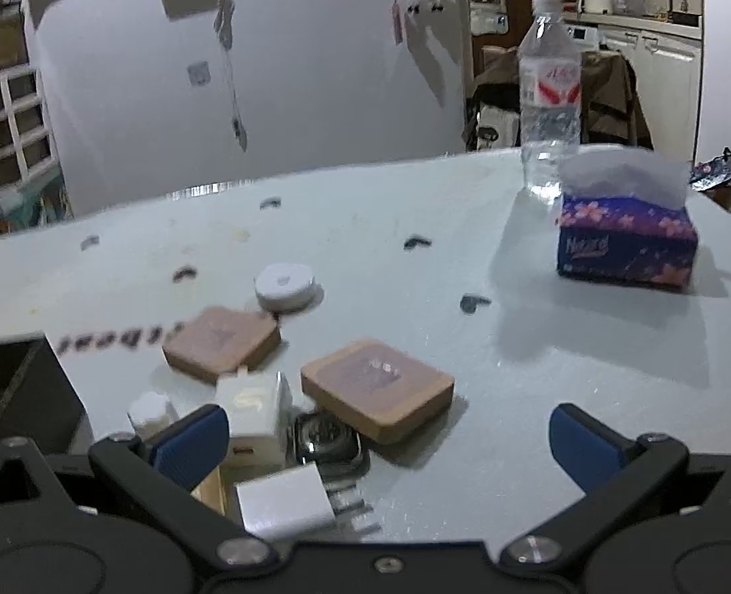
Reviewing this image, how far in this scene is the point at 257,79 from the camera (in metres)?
1.102

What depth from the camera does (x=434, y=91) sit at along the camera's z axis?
1.140 m

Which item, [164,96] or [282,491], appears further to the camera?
[164,96]

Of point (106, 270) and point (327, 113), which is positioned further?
point (327, 113)

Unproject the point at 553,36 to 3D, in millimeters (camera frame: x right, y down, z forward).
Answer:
(189, -265, 430)

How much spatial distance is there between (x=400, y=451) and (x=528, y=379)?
9.3cm

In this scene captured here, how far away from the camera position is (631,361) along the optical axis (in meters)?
0.288

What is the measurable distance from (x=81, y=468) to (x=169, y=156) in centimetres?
125.7

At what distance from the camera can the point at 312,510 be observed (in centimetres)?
20.6

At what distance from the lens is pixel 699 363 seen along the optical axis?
0.272m

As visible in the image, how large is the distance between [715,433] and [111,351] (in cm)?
43.6

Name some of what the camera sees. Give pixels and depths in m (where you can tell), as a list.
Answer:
- clear water bottle (547, 103)
- white plug adapter (285, 508): 0.207 m
- white round disc (285, 286): 0.394 m
- purple tissue box (625, 242): 0.341 m
- dark smartwatch (325, 447): 0.254 m
- white charger cube (254, 415): 0.259 m

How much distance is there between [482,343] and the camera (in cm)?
32.8

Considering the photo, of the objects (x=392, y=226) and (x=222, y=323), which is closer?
(x=222, y=323)

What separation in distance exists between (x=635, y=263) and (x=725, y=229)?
0.178 meters

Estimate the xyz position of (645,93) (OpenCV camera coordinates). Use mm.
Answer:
(1220, -892, 1797)

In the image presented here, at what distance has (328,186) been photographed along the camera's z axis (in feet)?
2.026

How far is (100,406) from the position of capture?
1.034ft
